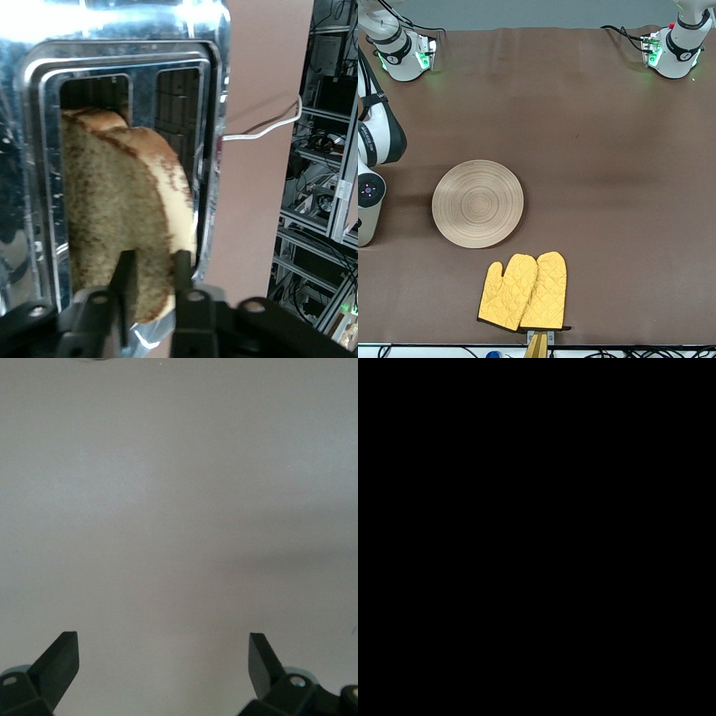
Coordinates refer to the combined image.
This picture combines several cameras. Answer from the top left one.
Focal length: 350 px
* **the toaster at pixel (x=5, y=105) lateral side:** Left.
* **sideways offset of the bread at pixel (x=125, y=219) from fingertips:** 0.5 inches left.
